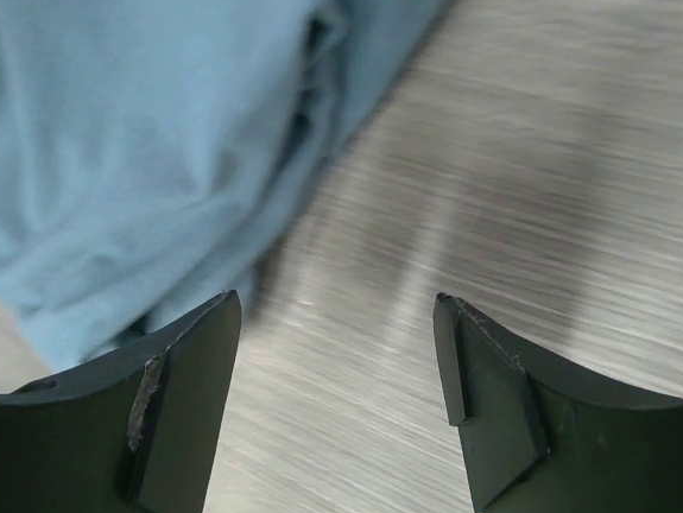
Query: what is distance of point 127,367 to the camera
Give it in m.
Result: 0.086 m
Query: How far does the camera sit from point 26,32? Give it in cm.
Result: 16.8 cm
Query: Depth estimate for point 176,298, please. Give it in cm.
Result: 18.0 cm
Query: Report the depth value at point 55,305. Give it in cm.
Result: 18.8 cm
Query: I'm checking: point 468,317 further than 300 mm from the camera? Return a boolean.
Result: false
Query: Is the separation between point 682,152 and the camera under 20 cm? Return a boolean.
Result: true
